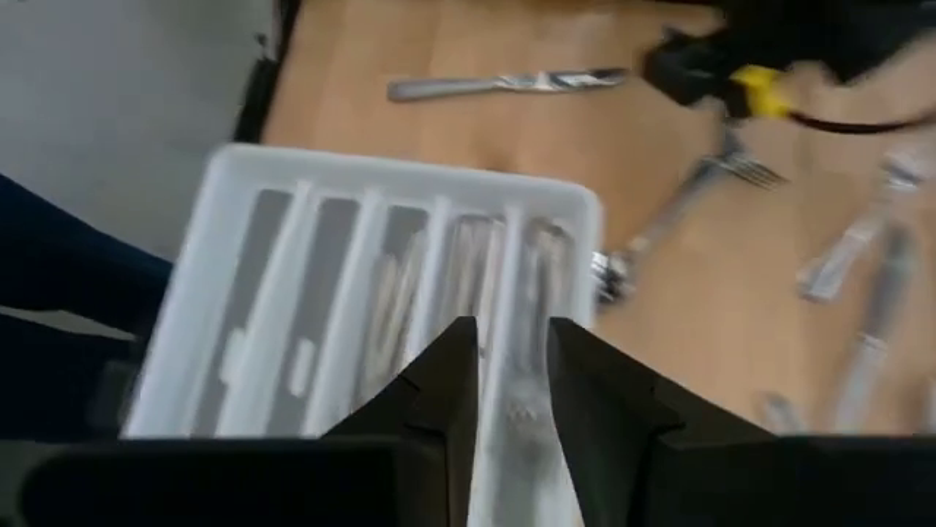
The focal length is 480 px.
(1) Please report the distance between the lens and the fork near (733, 161).
Solution: 40.5 cm
(2) Please report the distance between the lens and the silverware handle near (424, 88).
Solution: 43.7 cm
(3) Please report the distance between the lens and the knife near (603, 78).
Solution: 43.1 cm
(4) Does the ray from the fingers go within 3.1 cm of the silverware handle near (424, 88)?
Solution: No
(5) For alignment with the knife near (603, 78), how much vertical motion in the tool frame does the gripper need?
Solution: Up: 6.2 cm
(6) What is the lateral distance, with direction, from the gripper tips to the knife near (603, 78)?
Solution: Right: 11.4 cm
